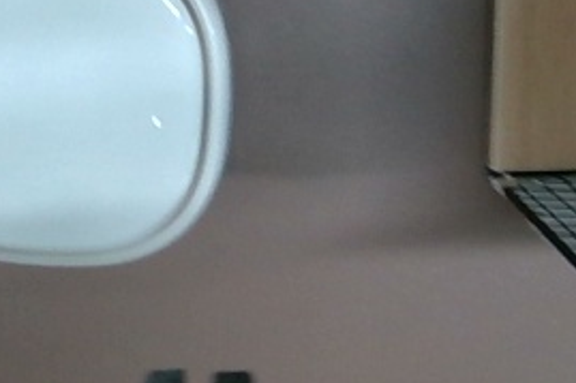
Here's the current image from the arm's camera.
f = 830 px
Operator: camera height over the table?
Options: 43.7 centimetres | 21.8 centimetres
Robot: 43.7 centimetres
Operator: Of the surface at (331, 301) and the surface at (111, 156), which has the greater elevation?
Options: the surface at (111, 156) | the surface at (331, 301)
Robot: the surface at (111, 156)
